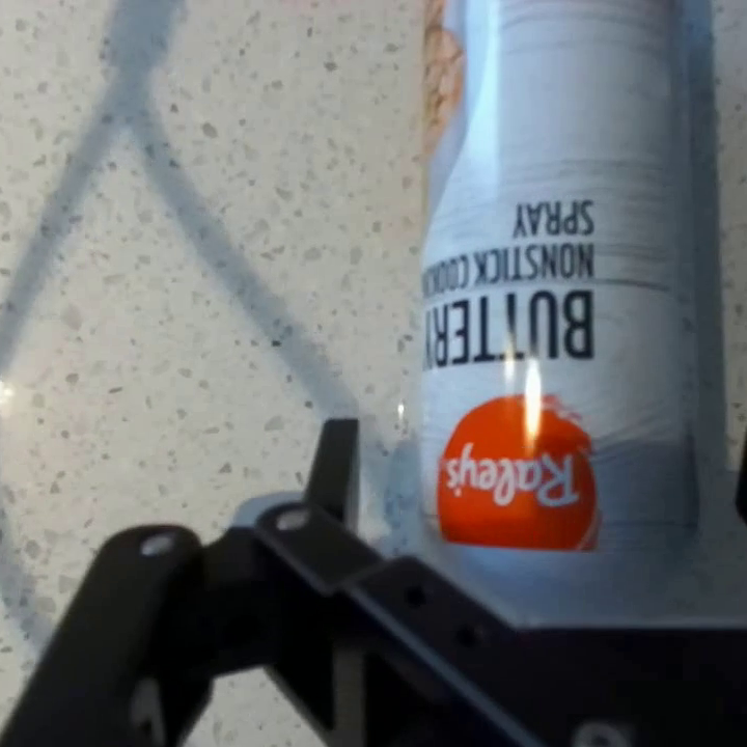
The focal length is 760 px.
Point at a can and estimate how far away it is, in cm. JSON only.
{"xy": [554, 418], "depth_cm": 14.2}
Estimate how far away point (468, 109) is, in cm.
15.4
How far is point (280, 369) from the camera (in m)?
0.188
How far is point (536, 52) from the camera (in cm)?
15.0
